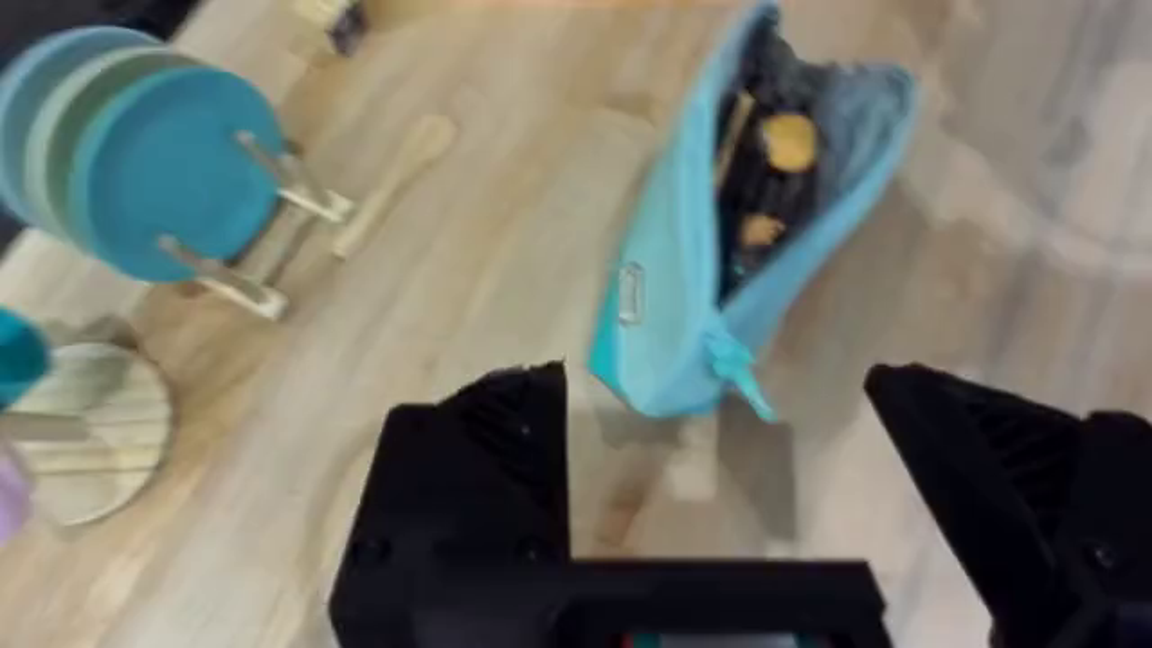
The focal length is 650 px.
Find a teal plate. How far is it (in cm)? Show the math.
Pixel: (166, 179)
Opposite edges: (160, 282), (189, 70)
Size in pixels = sqrt((189 - 160)^2 + (282 - 70)^2) = 214 px
Physical size: about 11.0 cm
Depth = focal length * physical size / size in pixels = 650 * 11.0 / 214 = 33.4 cm
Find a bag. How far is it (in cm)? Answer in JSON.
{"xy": [677, 342], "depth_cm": 31.4}
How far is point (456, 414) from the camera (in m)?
0.153
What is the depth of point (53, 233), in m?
0.316
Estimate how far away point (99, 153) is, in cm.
28.8
